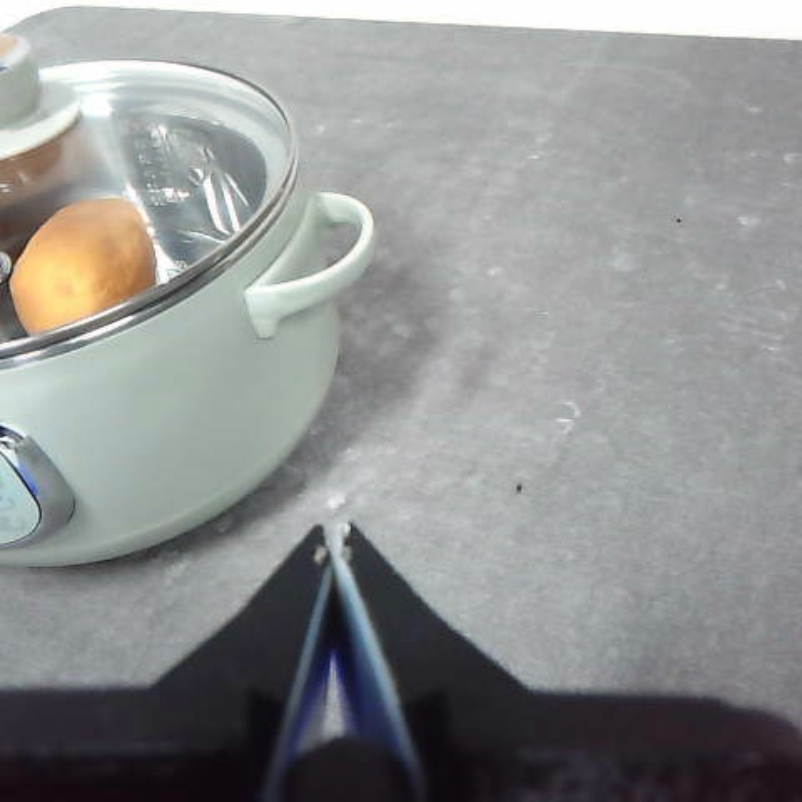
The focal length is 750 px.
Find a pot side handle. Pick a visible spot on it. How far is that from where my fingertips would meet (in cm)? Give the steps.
Where the fingertips would meet: at (333, 543), depth ≈ 13.4 cm
Pot side handle: at (274, 299), depth ≈ 28.6 cm
Ahead = object depth - fingertip depth = 28.6 - 13.4 = 15.2 cm
Right of the fingertips ≈ -2.2 cm
Down from the fingertips ≈ -6.4 cm
Straight-line distance = √(ahead² + right² + down²) = √(15.2² + (-2.2)² + (-6.4)²) = 16.6 cm
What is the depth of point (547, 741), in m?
0.054
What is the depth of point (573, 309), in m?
0.434
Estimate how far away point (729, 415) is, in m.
0.366
